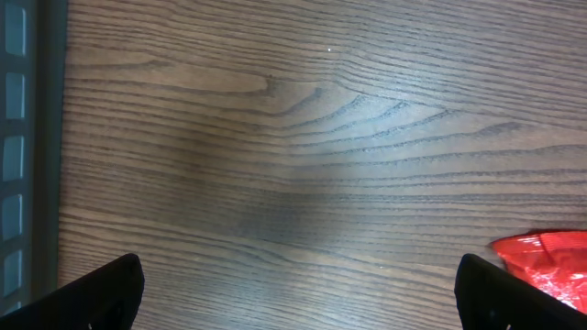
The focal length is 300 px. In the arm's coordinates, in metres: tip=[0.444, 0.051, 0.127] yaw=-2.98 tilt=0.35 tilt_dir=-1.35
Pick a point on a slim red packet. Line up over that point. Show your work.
Slim red packet: at (545, 257)
Going straight down, the gripper lands at: (297, 191)
Error right in the picture ~ 0.194 m
Error up in the picture ~ -0.050 m
Picture right, in the arm's axes = (cos(yaw), sin(yaw)) = (cos(-2.98), sin(-2.98)) = (-0.987, -0.161)
Picture up, in the arm's axes = (-sin(yaw), cos(yaw)) = (0.161, -0.987)
Move = error right * picture right + error up * picture up = 0.194 * (-0.987, -0.161) + (-0.050) * (0.161, -0.987) = (-0.200, 0.018) m
Goal = tip + move = (0.444, 0.051) + (-0.200, 0.018) = (0.244, 0.069) m
Distance to move = sqrt((-0.200)**2 + 0.018**2) = 0.201 m
Lined up before moving (within 0.02 m)? 0.201 >= 0.02, so no
